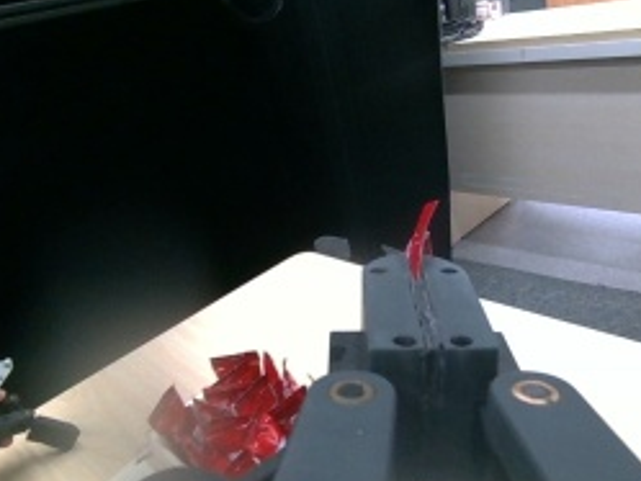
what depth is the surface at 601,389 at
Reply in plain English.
In camera coordinates, the surface at 601,389 has a depth of 0.44 m.
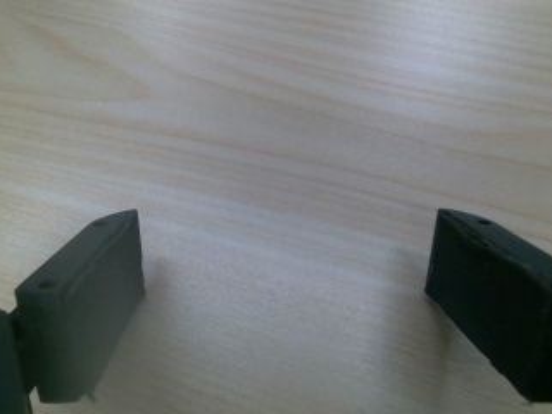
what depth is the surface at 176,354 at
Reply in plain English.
In camera coordinates, the surface at 176,354 has a depth of 0.10 m.
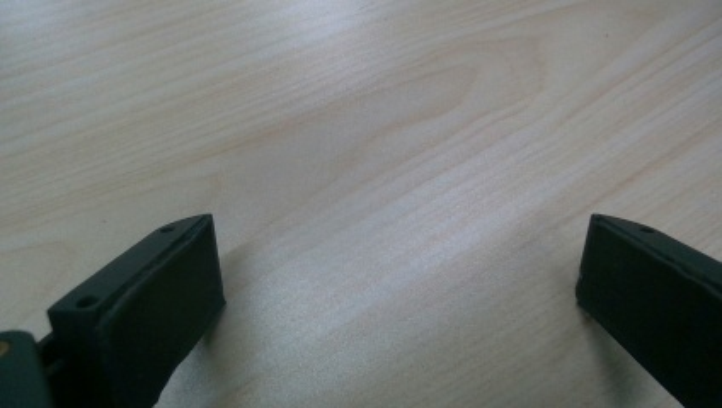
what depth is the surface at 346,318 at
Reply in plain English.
In camera coordinates, the surface at 346,318 has a depth of 0.12 m.
